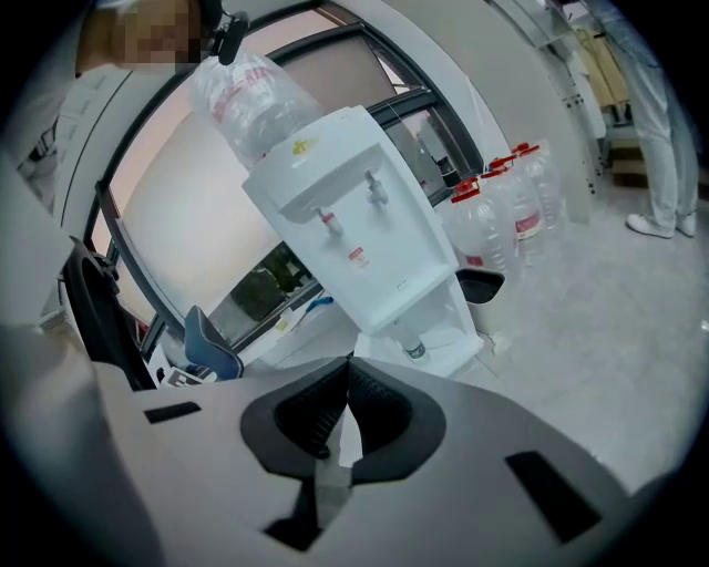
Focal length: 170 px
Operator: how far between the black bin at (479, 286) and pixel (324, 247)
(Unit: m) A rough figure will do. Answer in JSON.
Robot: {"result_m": 0.65}
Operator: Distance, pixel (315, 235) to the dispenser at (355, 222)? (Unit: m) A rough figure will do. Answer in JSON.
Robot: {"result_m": 0.09}
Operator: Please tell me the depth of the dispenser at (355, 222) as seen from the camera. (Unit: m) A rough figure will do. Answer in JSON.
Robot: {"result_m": 0.35}
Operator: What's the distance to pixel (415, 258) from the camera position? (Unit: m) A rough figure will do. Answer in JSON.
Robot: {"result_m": 0.39}
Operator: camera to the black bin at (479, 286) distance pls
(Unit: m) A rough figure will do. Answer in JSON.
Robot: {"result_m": 0.60}
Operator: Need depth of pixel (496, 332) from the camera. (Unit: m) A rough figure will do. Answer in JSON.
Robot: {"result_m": 0.51}
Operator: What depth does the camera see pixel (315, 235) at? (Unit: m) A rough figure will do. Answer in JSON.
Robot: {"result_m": 0.34}
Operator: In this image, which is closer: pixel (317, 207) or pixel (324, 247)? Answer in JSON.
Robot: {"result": "pixel (317, 207)"}
